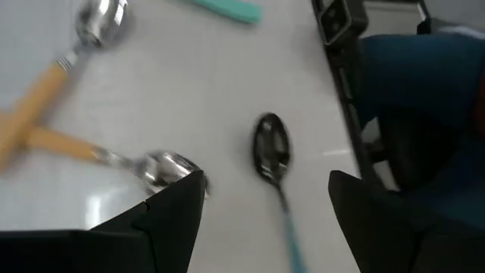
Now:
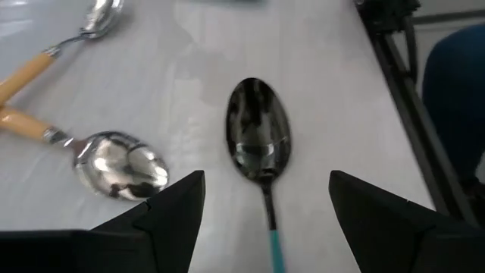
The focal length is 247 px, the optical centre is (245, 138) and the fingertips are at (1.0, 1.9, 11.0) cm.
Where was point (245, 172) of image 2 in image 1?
[265, 176]
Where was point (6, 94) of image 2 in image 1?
[32, 112]
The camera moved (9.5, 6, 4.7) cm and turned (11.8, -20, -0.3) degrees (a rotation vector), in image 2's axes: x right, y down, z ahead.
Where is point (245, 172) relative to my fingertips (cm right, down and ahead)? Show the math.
Match in image 1: (265, 176)
Lens distortion: small
Corrected for the turn = (265, 176) rotated by (-11.8, 20, 0.3) degrees = (362, 238)
Shift in x = 362 - 245 = 117 px
Pixels from centre = 362 - 245 = 117 px
Depth = (focal length × move right - pixels from centre × move ahead) / shift = (247 × 9.5 - 117 × 4.7) / 117 = (2346.5 - 549.9) / 117 = 1796.6 / 117 = 15.4 cm
Right of the camera = (x - centre x) × depth / focal length = (245 - 245) × 15.4 / 247 = 0.0 cm
Down from the camera = (y - centre y) × depth / focal length = (172 - 138) × 15.4 / 247 = 2.1 cm
From the fingertips = (right, down, depth) - fingertips = (0.0, 2.1, 15.4) - (1.0, 1.9, 11.0) = (-1.0, 0.2, 4.4) cm
Would the fingertips close on that exact spot? no
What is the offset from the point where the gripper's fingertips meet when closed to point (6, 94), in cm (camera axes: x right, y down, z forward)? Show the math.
Match in image 1: (32, 112)
Lens distortion: small
Corrected for the turn = (32, 112) rotated by (-11.8, 20, 0.3) degrees = (151, 163)
Shift in x = 151 - 6 = 145 px
Pixels from centre = 151 - 245 = -94 px
Depth = (focal length × move right - pixels from centre × move ahead) / shift = (247 × 9.5 - (-94) × 4.7) / 145 = (2346.5 - (-441.8)) / 145 = 2788.3 / 145 = 19.2 cm
Right of the camera ≈ -18.8 cm
Down from the camera ≈ -3.5 cm
From the fingertips = (right, down, depth) - fingertips = (-18.8, -3.5, 19.2) - (1.0, 1.9, 11.0) = (-19.8, -5.4, 8.2) cm
Would the fingertips close on that exact spot? no
